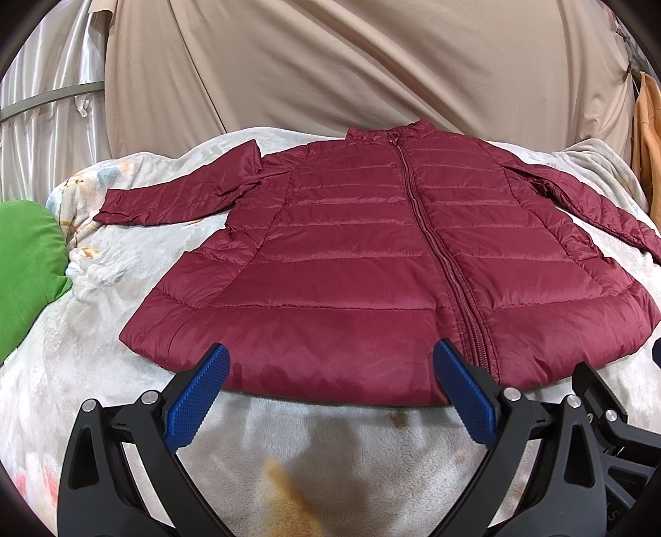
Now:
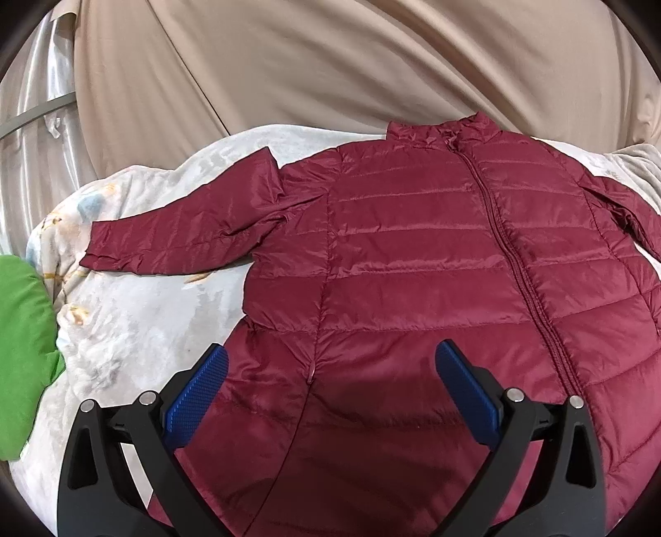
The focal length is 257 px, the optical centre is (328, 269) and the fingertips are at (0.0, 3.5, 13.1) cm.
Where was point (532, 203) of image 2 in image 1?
[445, 174]
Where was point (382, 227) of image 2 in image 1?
[324, 185]
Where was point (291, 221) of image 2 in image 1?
[264, 184]
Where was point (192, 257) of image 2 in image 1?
[191, 210]
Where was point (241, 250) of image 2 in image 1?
[228, 202]
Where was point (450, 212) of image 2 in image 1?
[373, 178]
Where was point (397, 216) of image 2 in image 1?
[336, 180]
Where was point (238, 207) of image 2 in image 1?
[229, 177]
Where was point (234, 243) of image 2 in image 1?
[223, 199]
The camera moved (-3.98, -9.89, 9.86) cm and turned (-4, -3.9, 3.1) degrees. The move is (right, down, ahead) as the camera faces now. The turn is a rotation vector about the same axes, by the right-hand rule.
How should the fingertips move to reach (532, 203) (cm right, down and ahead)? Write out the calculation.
Same point in image 1: (445, 174)
Lens distortion: too large to triangulate
Depth by eye ≈ 20.3 cm
Right of the camera ≈ 21.8 cm
Down from the camera ≈ -7.1 cm
Offset = (right, down, depth) - fingertips = (21.8, -7.1, 20.3) - (0.0, 3.5, 13.1) = (21.8, -10.6, 7.2) cm
Between the fingers? no
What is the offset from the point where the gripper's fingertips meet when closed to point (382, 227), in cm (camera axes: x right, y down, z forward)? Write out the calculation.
Same point in image 1: (324, 185)
Lens distortion: small
Corrected for the turn = (324, 185) rotated by (4, 3.9, -3.1) degrees = (336, 164)
Parallax in y = 164 - 227 = -63 px
Pixels from centre = 164 - 269 = -105 px
Depth = (focal length · move down - pixels from centre · move ahead) / parallax = (257 · (-9.89) - (-105) · 9.86) / (-63) = (-2541.73 - (-1035.3)) / (-63) = -1506.43 / (-63) = 23.9 cm
Right of the camera ≈ 5.2 cm
Down from the camera ≈ -3.9 cm
Offset = (right, down, depth) - fingertips = (5.2, -3.9, 23.9) - (0.0, 3.5, 13.1) = (5.2, -7.4, 10.8) cm
Between the fingers? no
